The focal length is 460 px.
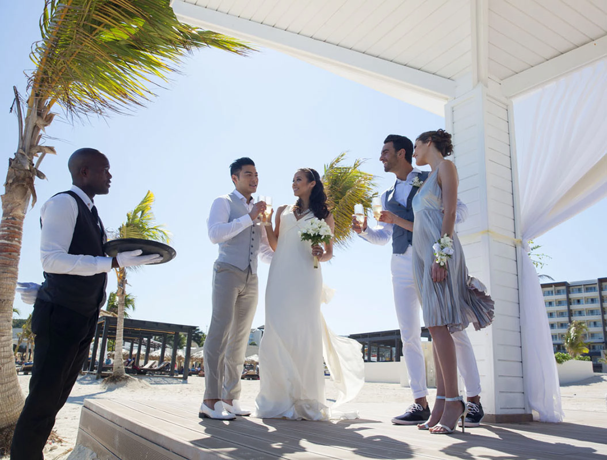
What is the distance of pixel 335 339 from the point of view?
3973 millimetres

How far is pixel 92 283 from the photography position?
2.27m

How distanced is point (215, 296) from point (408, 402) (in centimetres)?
577

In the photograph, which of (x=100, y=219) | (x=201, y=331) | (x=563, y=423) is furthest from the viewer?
(x=201, y=331)

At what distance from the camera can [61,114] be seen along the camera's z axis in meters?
4.98

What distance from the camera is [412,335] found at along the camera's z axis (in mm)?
3424

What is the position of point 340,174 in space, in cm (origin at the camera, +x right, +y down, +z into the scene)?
(95, -143, 1178)

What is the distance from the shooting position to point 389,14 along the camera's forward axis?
14.6 ft

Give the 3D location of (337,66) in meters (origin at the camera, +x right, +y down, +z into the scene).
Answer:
(0.38, -1.84, 5.16)

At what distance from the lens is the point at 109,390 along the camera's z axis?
1509 centimetres

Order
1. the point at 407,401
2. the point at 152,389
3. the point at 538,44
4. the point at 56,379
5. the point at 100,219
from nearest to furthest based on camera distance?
1. the point at 56,379
2. the point at 100,219
3. the point at 538,44
4. the point at 407,401
5. the point at 152,389

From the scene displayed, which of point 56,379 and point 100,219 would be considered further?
point 100,219

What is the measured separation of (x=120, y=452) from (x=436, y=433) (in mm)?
1798

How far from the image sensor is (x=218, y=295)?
10.7ft

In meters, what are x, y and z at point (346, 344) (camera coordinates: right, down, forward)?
(0.38, 1.00, 4.02)

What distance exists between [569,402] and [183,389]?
1144 centimetres

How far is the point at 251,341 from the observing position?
5441 cm

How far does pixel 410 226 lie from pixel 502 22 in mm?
2370

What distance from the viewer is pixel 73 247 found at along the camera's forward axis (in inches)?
88.4

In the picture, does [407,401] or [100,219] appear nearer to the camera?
[100,219]

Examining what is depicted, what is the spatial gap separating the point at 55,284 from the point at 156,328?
2115 centimetres

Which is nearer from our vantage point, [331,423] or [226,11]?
[331,423]

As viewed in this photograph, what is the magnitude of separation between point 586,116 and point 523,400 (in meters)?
2.83
